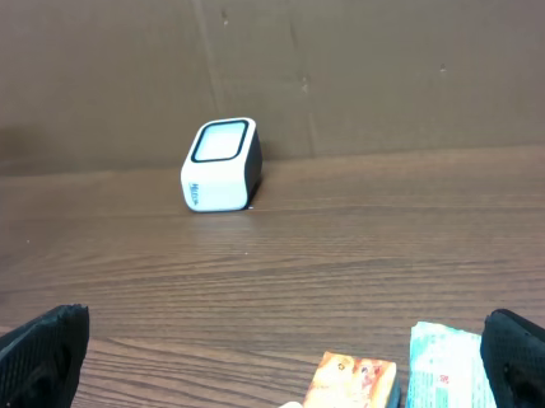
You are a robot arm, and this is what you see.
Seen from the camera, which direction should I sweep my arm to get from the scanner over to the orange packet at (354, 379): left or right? right
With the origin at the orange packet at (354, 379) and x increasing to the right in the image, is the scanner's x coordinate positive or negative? negative
